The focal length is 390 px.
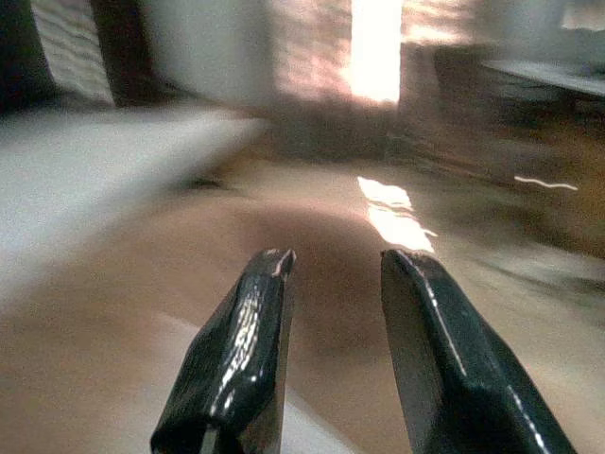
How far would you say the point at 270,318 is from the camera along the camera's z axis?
0.224 feet

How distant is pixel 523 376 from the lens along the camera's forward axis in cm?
6.1

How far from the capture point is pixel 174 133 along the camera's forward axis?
89.8 cm

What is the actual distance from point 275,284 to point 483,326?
38 mm

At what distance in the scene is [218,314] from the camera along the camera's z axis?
7.0 centimetres

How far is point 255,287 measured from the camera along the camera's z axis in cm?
7.2

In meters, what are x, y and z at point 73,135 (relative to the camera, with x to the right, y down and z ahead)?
(-0.539, -0.209, 0.888)

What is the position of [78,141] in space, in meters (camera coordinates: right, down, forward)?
(-0.510, -0.190, 0.861)

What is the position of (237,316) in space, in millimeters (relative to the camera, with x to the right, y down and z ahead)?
(-12, 16, 67)

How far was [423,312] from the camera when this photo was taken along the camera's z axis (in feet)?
0.226

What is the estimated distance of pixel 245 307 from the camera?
2.70 inches

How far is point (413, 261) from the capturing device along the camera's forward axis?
8.4 cm

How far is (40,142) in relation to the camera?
85.4 cm
